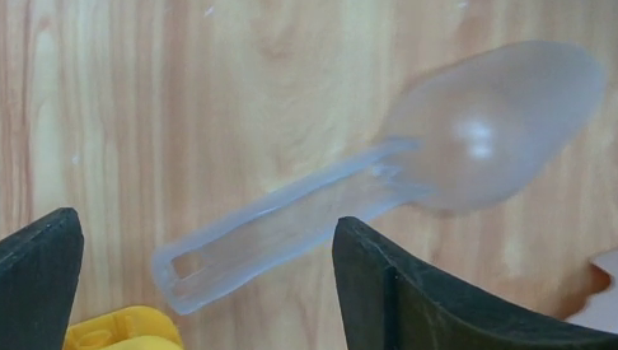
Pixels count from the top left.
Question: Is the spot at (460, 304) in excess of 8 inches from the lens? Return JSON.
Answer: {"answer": false}

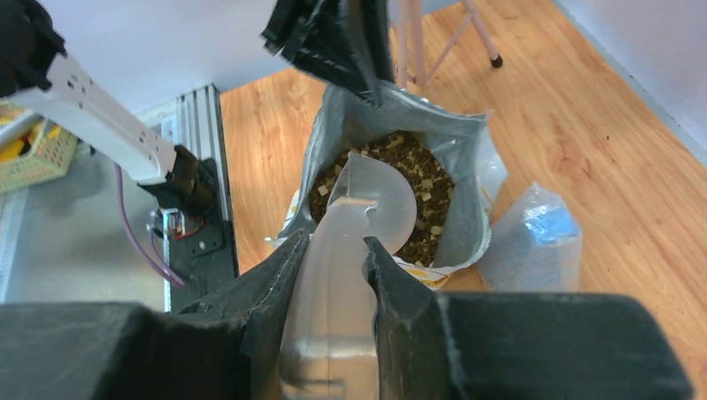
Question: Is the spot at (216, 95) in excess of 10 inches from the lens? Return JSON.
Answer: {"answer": true}

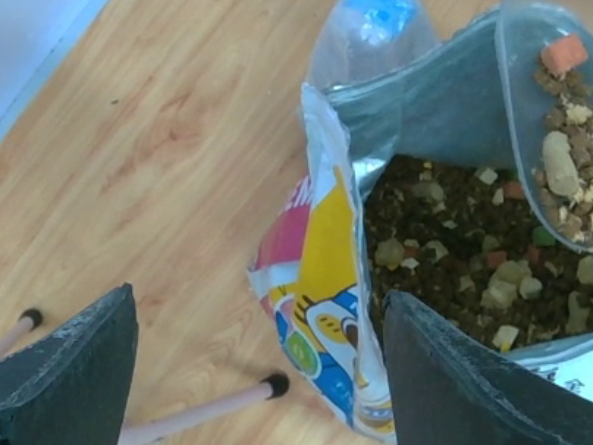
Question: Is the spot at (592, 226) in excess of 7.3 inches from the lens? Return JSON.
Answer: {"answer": true}

